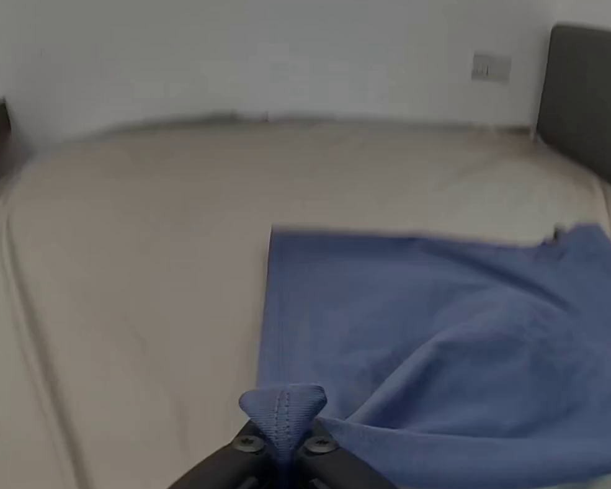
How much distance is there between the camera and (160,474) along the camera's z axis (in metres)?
0.241

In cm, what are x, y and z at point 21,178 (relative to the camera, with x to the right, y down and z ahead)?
(-90.7, -22.7, 88.1)

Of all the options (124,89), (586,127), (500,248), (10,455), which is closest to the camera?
(10,455)

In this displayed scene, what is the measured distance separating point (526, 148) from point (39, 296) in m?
1.453

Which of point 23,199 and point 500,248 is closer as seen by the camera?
point 500,248

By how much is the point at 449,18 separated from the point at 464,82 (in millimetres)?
257

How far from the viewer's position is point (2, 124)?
108.4cm

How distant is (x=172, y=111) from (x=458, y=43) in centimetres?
109.9

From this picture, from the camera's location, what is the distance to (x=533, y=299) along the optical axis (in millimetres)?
391

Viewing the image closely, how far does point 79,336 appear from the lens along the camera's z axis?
14.46 inches

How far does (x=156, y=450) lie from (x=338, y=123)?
1.152 m

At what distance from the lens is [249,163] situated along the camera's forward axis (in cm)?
85.9

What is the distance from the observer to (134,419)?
0.930ft

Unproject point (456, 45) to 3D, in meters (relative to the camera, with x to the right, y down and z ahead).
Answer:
(0.564, -0.744, 1.115)

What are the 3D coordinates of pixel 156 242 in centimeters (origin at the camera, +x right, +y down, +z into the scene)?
(-24.8, -0.5, 55.6)

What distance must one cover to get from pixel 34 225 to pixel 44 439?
0.542 meters

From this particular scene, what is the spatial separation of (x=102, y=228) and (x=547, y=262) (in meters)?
0.781

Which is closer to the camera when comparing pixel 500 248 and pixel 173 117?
pixel 500 248

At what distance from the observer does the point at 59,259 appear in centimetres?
50.7

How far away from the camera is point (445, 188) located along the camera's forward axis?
75.1 cm

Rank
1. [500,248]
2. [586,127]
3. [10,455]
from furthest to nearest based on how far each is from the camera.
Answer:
[586,127]
[500,248]
[10,455]

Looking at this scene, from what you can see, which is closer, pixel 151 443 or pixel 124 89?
pixel 151 443

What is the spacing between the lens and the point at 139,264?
1.640ft
